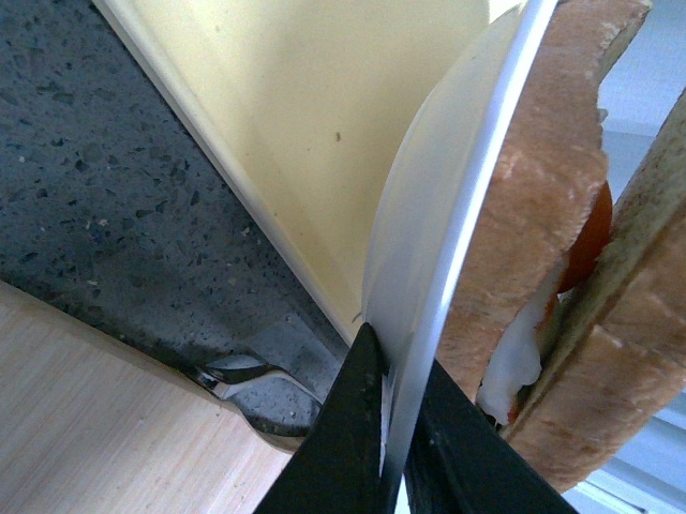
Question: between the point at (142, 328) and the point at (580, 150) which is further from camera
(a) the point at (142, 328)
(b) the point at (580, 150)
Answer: a

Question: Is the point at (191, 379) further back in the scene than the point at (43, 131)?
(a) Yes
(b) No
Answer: a

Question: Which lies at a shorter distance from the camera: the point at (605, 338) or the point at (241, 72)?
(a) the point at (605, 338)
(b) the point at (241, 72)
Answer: a

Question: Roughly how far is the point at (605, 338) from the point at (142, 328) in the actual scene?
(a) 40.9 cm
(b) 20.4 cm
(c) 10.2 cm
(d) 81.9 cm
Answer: c

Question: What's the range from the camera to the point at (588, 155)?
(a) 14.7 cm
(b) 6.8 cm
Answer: b

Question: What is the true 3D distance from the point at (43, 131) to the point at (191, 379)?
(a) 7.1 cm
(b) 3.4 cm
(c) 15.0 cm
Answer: a

